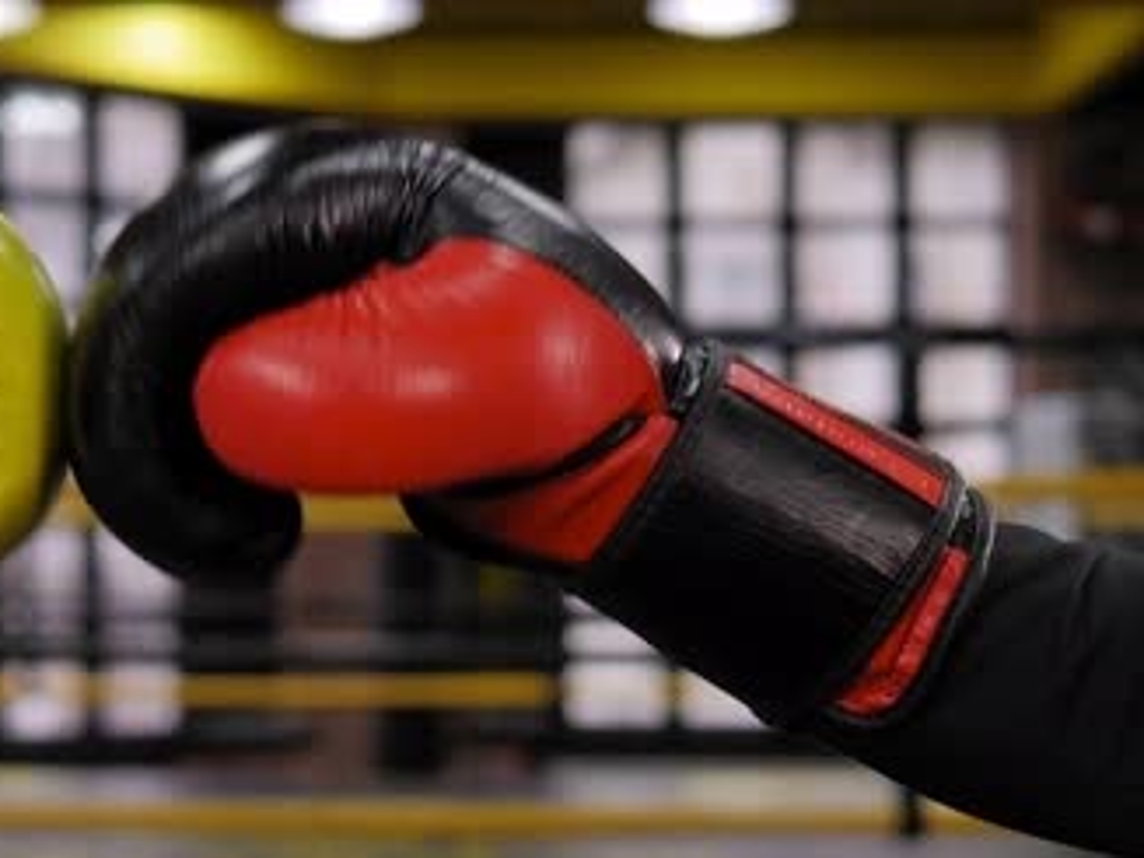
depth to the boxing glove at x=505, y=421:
0.74 m.
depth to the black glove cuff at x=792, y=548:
0.77 m.
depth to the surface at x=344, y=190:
0.77 m.
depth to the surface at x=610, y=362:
0.75 m.
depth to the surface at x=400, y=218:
0.77 m.
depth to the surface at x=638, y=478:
0.77 m.
